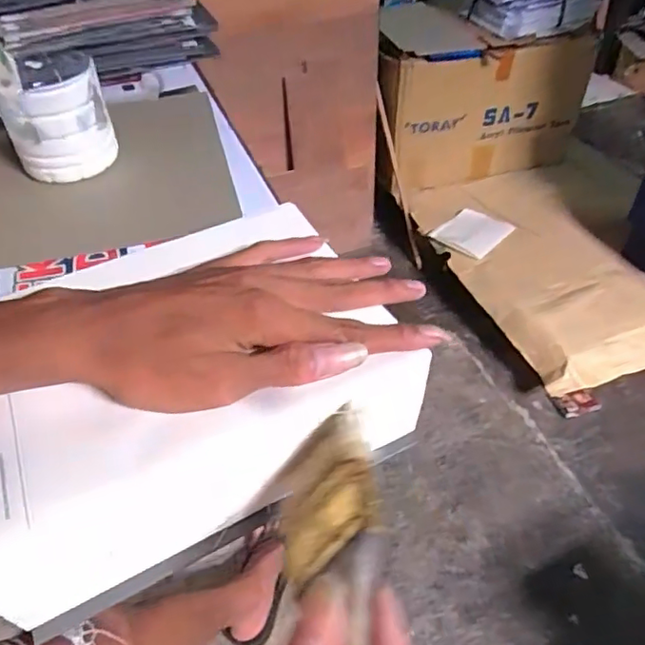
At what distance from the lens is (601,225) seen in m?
1.546

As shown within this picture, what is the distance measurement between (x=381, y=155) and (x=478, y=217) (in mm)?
350

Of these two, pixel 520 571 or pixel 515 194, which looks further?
pixel 515 194

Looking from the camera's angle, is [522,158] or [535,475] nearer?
[535,475]

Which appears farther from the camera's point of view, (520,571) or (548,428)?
(548,428)

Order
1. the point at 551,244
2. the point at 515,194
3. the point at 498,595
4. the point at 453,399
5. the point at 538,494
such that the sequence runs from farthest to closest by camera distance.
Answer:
the point at 515,194 > the point at 551,244 > the point at 453,399 > the point at 538,494 > the point at 498,595

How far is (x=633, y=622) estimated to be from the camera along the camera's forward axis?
3.294ft

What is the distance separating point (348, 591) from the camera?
20.9 cm

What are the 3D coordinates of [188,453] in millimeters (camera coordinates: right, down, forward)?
(-59, 58, 256)

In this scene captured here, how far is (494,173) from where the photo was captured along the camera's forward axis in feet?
5.771

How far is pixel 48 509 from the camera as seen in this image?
23.4 centimetres

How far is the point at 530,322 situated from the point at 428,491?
1.541ft

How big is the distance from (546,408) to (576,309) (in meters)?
0.246

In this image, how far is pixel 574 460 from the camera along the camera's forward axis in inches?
48.55

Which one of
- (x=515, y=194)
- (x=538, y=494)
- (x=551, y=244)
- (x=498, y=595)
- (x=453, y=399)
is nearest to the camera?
(x=498, y=595)

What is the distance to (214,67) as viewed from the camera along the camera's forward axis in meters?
1.391

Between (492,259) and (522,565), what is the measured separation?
0.712 m

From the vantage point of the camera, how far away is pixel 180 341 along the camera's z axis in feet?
0.834

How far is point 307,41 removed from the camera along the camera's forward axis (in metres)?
1.353

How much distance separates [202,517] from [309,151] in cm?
138.3

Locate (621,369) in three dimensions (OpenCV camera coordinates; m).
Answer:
(0.658, 0.104, 1.258)

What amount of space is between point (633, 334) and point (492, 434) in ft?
1.296

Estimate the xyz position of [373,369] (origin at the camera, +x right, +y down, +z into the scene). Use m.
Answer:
(0.025, 0.023, 0.285)
